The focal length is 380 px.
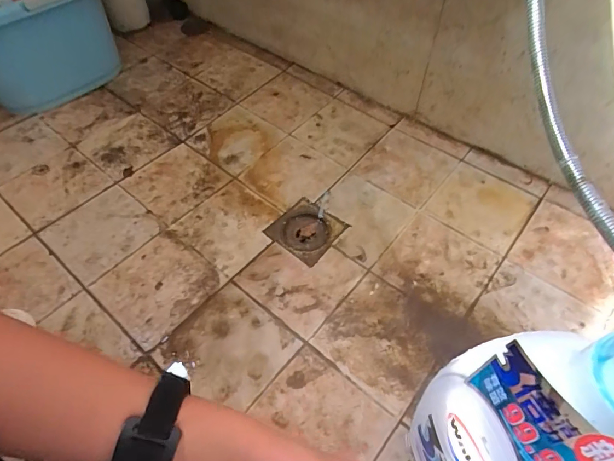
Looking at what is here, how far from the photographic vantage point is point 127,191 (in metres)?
0.663

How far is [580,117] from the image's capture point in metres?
0.559

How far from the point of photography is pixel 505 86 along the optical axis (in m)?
0.605

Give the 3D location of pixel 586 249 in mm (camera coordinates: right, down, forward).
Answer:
(429, 30, 583)

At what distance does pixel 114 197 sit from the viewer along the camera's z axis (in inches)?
25.68

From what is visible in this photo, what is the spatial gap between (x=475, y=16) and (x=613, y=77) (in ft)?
0.672

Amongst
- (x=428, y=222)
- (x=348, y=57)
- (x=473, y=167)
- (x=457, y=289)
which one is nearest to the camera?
(x=457, y=289)

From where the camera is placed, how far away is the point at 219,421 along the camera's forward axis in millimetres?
248

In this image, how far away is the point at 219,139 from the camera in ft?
2.438

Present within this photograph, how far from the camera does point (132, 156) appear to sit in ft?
2.314

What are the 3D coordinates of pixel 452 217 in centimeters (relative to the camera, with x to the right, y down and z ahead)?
(24.2, -2.2, 63.2)

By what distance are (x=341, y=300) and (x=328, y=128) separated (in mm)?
372

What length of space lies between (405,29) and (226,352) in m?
0.582

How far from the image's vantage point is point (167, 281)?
1.858 feet

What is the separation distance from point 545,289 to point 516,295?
1.71 inches

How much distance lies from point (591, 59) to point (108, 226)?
74.6 centimetres

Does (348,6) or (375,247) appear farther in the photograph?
(348,6)

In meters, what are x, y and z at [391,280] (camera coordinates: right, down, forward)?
(0.127, 0.075, 0.572)

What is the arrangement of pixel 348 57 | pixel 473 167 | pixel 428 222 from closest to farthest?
pixel 428 222 < pixel 473 167 < pixel 348 57

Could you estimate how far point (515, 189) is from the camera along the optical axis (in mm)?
656

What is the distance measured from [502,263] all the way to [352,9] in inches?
19.98
